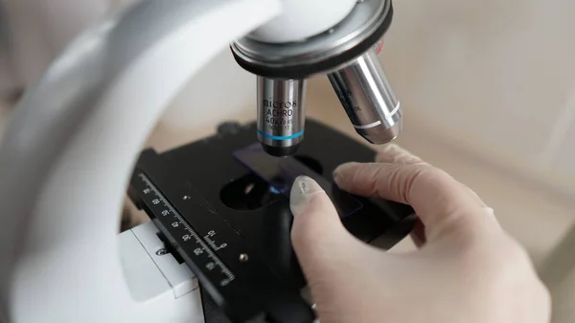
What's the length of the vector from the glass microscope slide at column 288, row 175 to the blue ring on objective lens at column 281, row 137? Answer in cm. 5.4cm.
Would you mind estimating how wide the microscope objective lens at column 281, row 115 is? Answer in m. 0.019m.
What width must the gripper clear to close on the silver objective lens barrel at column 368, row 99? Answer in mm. 20mm.
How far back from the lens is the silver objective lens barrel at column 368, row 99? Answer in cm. 30.4cm.
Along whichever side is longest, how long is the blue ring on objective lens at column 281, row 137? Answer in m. 0.019m.
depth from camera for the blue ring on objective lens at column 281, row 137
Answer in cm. 32.1cm.
